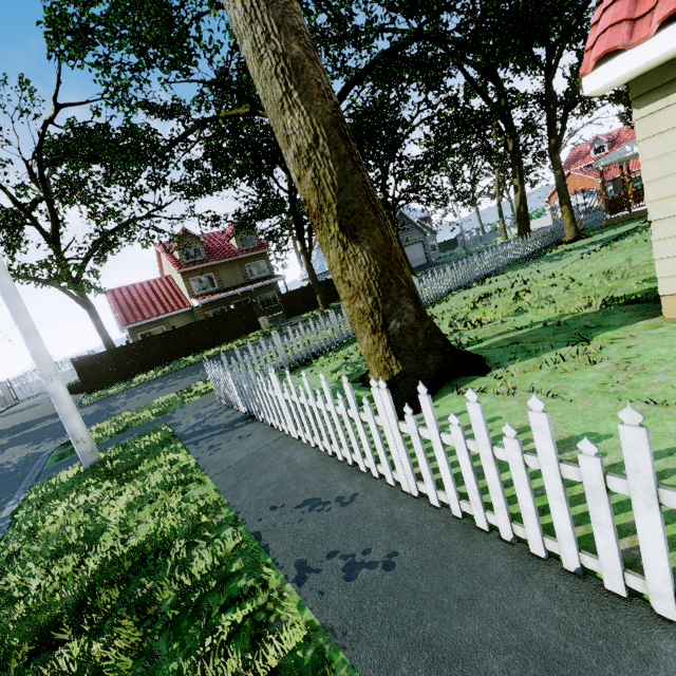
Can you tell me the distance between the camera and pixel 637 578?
5.62 ft

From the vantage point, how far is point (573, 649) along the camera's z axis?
1646mm

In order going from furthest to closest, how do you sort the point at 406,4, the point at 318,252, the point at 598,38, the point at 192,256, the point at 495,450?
the point at 318,252 → the point at 192,256 → the point at 406,4 → the point at 598,38 → the point at 495,450

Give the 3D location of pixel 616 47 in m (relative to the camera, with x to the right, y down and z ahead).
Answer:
(3.03, -3.17, 3.69)

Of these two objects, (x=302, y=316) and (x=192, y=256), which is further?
(x=192, y=256)

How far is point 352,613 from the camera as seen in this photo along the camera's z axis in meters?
2.16

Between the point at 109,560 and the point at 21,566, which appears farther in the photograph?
the point at 21,566

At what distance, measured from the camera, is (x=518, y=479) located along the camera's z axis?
2.06 metres

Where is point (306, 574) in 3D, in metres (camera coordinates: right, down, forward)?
(-0.24, 1.80, 2.57)

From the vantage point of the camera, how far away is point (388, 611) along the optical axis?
82.9 inches

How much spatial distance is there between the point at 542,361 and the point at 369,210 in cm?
305

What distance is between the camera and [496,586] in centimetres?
204

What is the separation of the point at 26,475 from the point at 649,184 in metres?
12.9

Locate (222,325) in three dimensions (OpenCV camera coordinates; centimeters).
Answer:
(-838, -88, 2448)

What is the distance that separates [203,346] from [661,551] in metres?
24.7

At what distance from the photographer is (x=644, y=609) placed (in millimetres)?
1706

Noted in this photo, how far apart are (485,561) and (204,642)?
78.3 inches

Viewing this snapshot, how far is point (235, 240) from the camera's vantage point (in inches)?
1187

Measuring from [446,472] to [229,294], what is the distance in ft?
89.9

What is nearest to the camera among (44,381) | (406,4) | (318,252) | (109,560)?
(109,560)

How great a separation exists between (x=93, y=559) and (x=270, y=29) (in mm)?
6703

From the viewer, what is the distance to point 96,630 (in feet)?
8.82

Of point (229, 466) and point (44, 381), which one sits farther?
point (44, 381)
